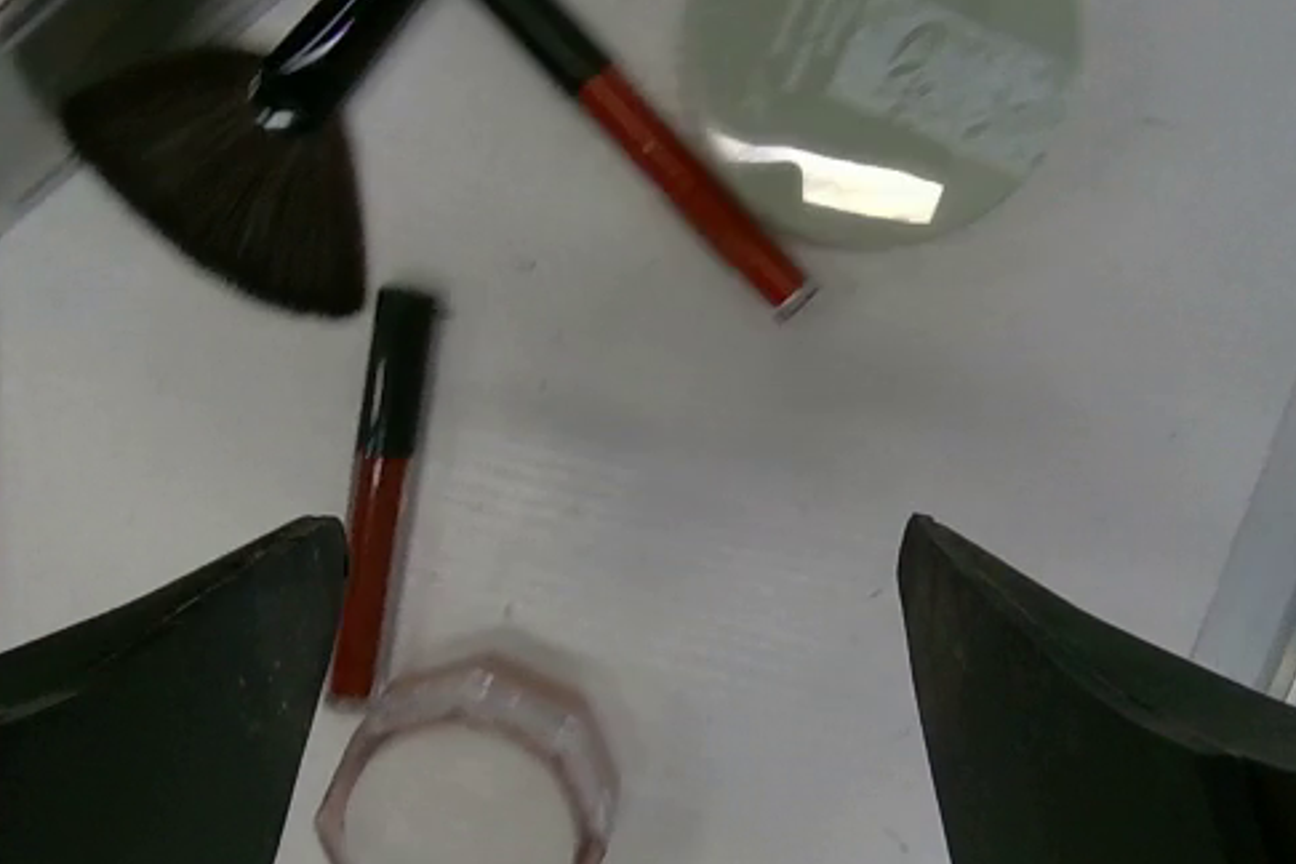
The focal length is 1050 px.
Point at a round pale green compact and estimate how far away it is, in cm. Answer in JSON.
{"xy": [881, 41], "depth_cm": 20.2}
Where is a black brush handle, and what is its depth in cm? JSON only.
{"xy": [324, 57], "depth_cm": 22.1}
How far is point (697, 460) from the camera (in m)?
0.24
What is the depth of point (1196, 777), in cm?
6.9
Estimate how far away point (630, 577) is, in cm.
25.1
